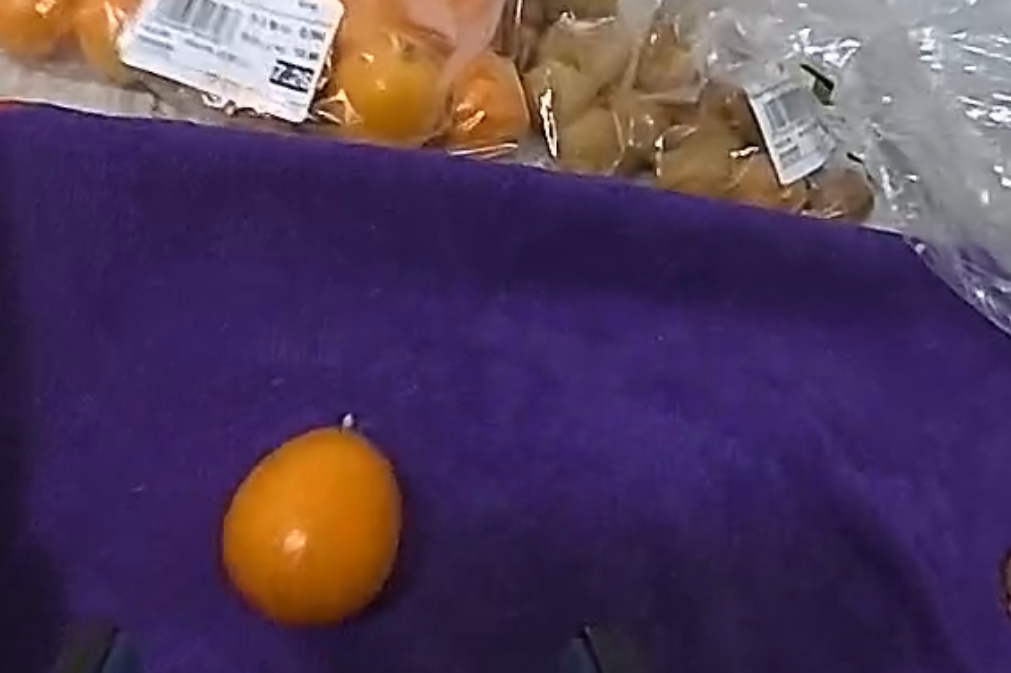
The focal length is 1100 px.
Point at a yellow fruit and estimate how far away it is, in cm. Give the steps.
Location: (312, 532)
Edge pixels: (312, 430), (312, 623)
Size in the image = 623 - 430 = 193 px
Actual size ~ 3.6 cm
Depth = focal length * actual size / size in the image = 1100 * 3.6 / 193 = 20.5 cm
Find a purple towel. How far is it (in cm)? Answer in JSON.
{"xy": [729, 434], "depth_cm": 27.1}
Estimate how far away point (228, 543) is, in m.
0.201
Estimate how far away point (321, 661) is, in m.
0.205
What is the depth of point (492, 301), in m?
0.276
